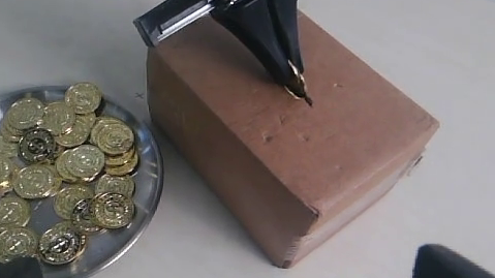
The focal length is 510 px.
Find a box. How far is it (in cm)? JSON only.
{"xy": [297, 168], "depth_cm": 34.9}
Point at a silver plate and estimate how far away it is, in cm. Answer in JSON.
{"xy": [109, 246], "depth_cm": 41.6}
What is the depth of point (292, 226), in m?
0.362
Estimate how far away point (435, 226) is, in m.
0.453
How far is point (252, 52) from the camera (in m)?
0.374
